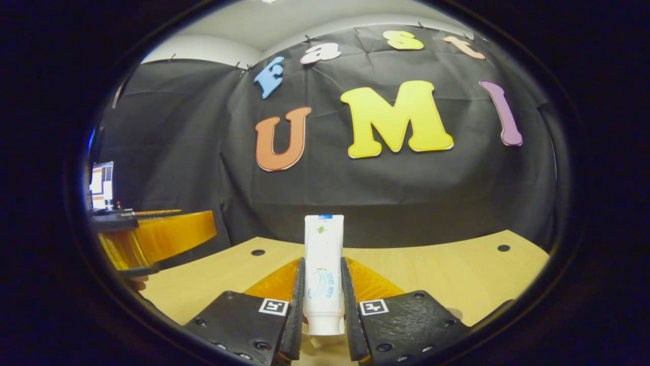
closer one (the toothpaste at (323, 269), the wooden desktop at (446, 275)): toothpaste
Euclidean the toothpaste at (323, 269)–the wooden desktop at (446, 275) (centimetres): 38
closer one (the spot at (429, 104), the spot at (391, 95)): spot at (429, 104)
the spot at (266, 73) camera range (centimetres): 83
